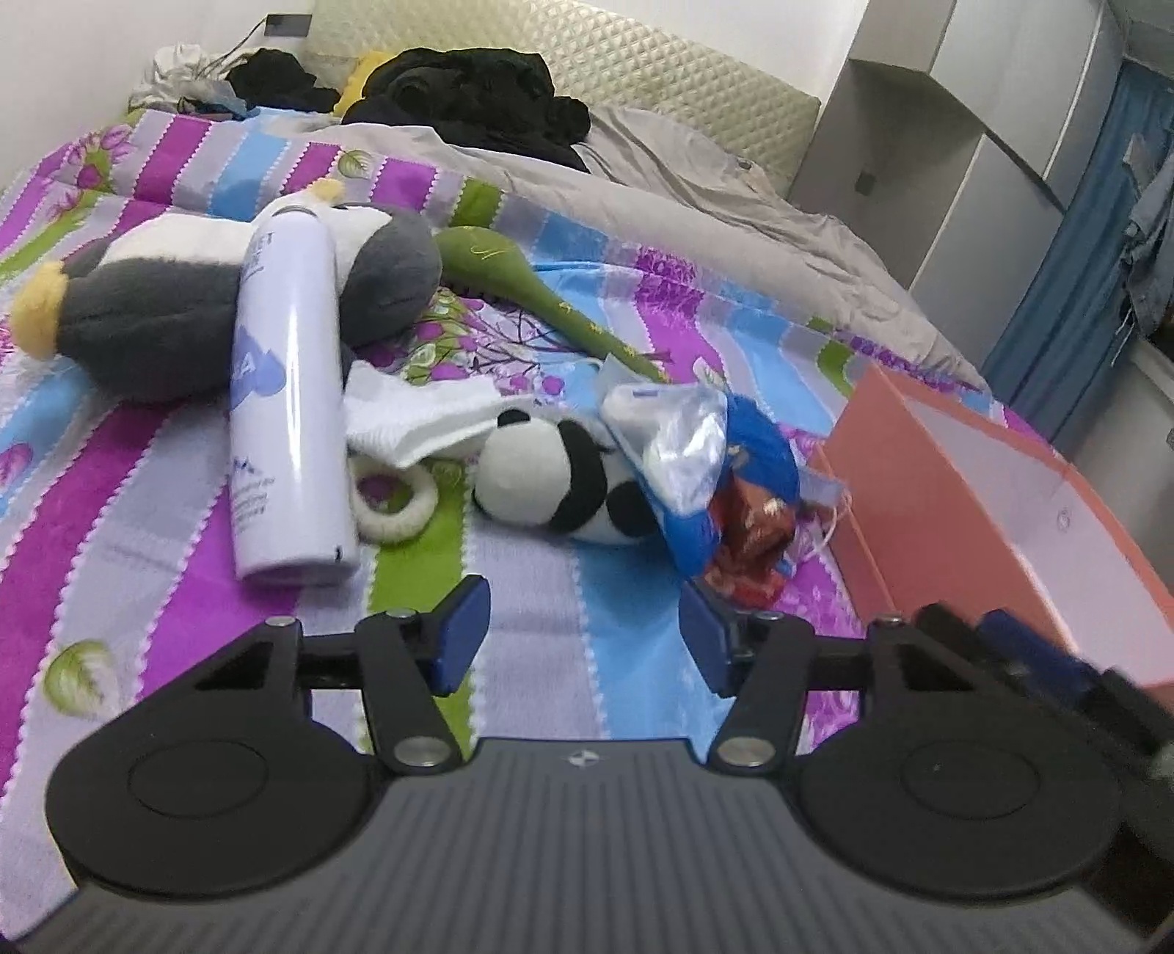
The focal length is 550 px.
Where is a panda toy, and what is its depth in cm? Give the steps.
Position in the image: (552, 475)
Edges: (559, 534), (583, 423)
Apparent size = √((583 - 559)² + (534 - 423)²) = 114 px
Physical size ≈ 6.4 cm
Depth = focal length × physical size / apparent size = 550 × 6.4 / 114 = 30.9 cm
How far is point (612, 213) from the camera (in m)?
0.629
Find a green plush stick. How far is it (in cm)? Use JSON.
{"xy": [483, 260], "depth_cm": 50.4}
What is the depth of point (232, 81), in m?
1.097
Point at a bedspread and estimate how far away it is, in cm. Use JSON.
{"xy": [156, 568], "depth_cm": 19.9}
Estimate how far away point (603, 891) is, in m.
0.038
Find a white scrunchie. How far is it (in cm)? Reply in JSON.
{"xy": [381, 528], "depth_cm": 26.8}
